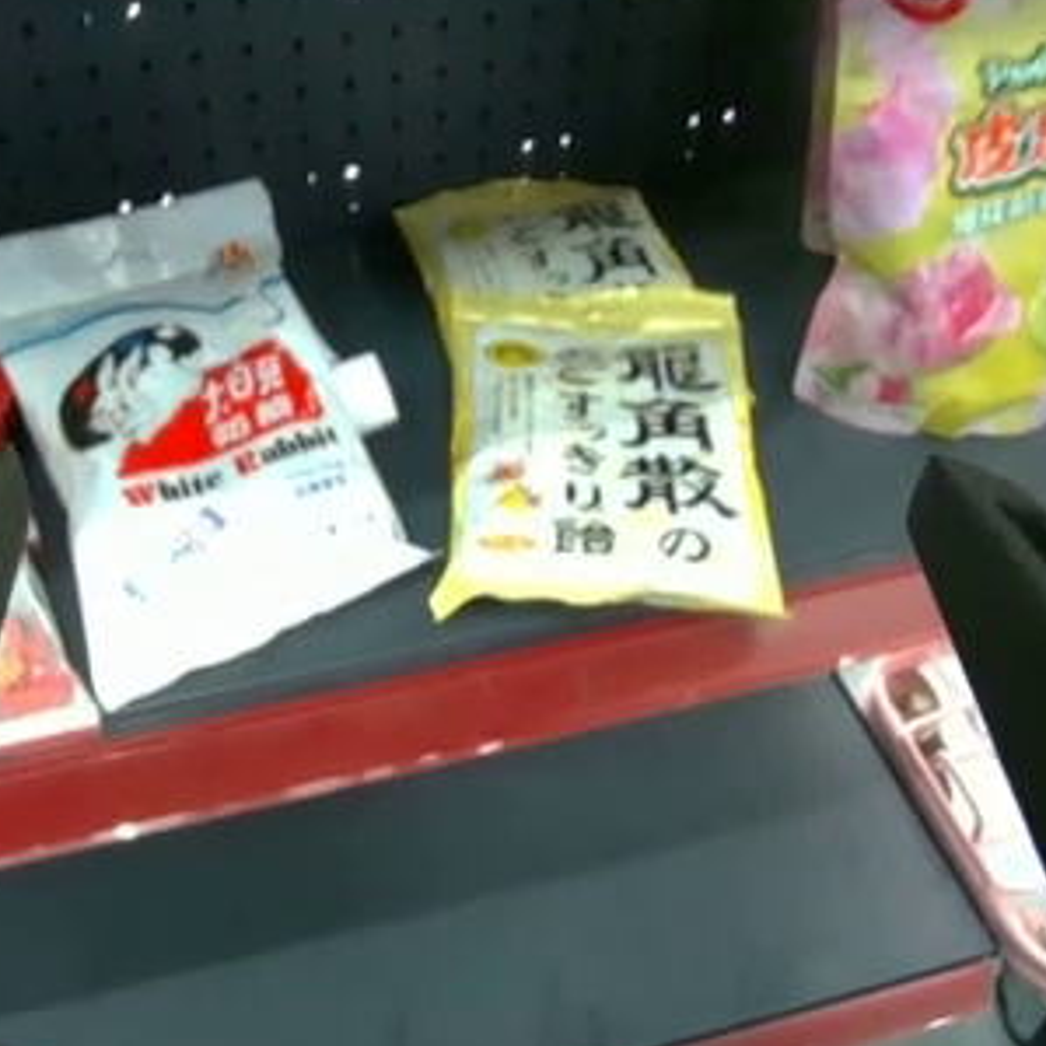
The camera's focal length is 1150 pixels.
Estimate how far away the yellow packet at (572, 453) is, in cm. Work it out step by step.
Real size ≈ 12.3 cm
Edges: (451, 455), (752, 452)
Size in pixels = √((752 − 451)² + (455 − 452)²) = 301 px
Depth = focal length × real size / size in pixels = 1150 × 12.3 / 301 = 47.0 cm
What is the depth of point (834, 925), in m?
0.765
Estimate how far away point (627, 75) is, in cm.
60.1
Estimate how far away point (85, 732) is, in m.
0.409
